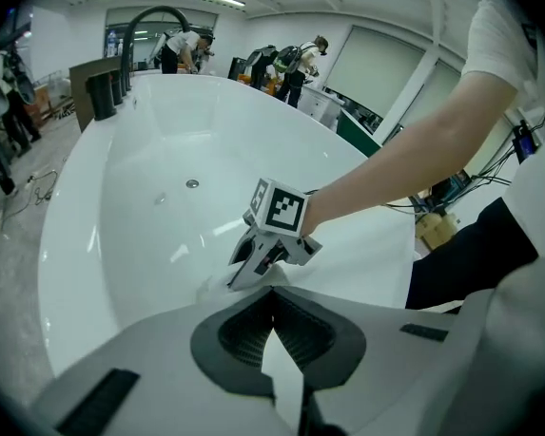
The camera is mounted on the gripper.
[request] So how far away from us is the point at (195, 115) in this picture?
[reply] 34.2 inches.
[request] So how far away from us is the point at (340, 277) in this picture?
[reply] 20.2 inches.
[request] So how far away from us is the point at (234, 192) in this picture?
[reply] 29.4 inches.
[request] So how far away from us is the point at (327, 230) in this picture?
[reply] 23.7 inches.
